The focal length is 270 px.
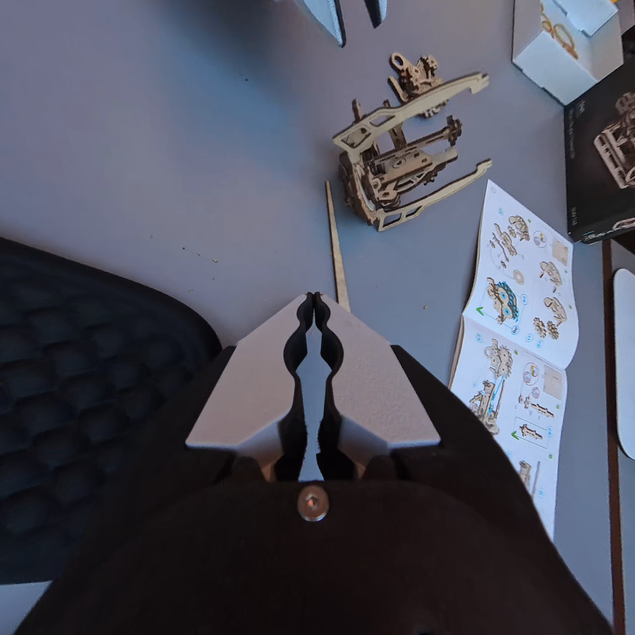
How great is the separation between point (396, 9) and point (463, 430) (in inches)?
15.00

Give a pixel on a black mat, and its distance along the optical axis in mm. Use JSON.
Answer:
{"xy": [86, 343], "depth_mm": 118}

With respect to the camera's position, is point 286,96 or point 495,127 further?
point 495,127

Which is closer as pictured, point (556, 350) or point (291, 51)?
point (291, 51)

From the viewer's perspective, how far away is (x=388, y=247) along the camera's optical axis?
0.21 meters

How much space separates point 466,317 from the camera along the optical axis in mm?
230

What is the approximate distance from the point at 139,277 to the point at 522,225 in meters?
0.35

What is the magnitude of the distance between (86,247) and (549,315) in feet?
1.21

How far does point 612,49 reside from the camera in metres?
0.38

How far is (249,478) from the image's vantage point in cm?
5.7

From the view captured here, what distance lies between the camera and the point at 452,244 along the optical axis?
0.785 ft

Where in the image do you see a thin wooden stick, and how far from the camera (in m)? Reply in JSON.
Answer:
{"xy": [336, 250], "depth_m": 0.192}

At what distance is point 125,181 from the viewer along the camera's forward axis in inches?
5.93

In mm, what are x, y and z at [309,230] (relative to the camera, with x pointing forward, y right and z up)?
(189, -6, 62)

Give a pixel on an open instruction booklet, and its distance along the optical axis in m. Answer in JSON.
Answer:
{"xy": [515, 309], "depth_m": 0.245}

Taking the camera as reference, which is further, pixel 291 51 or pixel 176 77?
pixel 291 51

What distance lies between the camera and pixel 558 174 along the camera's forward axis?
323 mm

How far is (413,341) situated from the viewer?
0.681 feet

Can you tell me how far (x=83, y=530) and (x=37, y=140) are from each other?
0.616 feet

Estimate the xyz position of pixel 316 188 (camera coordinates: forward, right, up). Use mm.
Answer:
(196, -1, 95)
